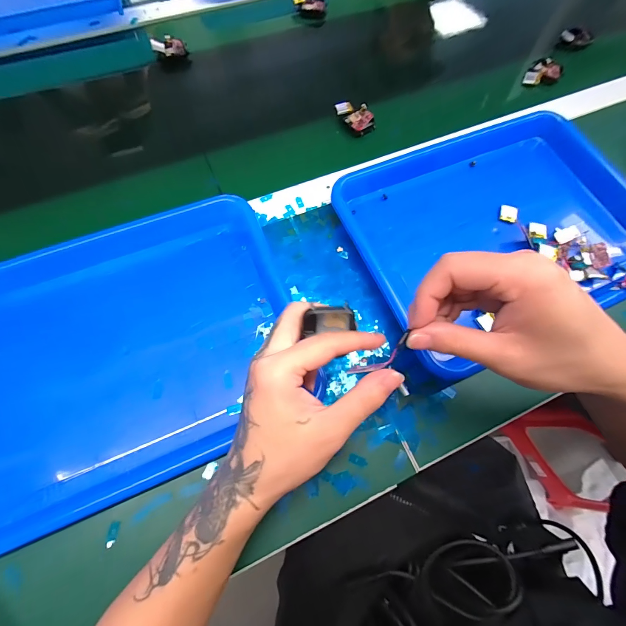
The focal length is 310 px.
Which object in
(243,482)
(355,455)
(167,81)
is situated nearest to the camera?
(243,482)

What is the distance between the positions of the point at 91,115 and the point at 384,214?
0.773m

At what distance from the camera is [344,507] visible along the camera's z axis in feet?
0.899

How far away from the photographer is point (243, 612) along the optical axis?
2.871 ft

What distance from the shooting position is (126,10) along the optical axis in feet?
1.606

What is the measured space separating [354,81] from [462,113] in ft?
1.422

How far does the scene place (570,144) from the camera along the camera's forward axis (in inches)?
15.57

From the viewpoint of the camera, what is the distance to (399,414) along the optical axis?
303 millimetres

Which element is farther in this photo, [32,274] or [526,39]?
[526,39]

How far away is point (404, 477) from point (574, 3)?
4.469ft

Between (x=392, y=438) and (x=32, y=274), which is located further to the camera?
(x=32, y=274)

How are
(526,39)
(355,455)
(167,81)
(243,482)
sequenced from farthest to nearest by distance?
(167,81) > (526,39) > (355,455) > (243,482)

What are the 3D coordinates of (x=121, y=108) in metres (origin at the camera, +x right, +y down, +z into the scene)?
(-0.453, -0.484, 0.743)

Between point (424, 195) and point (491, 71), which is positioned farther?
point (491, 71)

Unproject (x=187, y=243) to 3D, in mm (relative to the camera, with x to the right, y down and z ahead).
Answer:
(-147, -81, 366)

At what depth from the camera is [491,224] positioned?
37.2 cm

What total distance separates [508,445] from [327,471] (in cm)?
90.0

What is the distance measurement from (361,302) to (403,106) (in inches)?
48.99

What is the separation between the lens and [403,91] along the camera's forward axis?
119.6 cm

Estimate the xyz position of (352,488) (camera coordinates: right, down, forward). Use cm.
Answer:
(3.5, 15.6, 27.9)

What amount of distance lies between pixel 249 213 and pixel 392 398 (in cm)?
24.5

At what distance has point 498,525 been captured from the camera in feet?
1.315

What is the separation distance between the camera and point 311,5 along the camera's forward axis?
51.5 centimetres
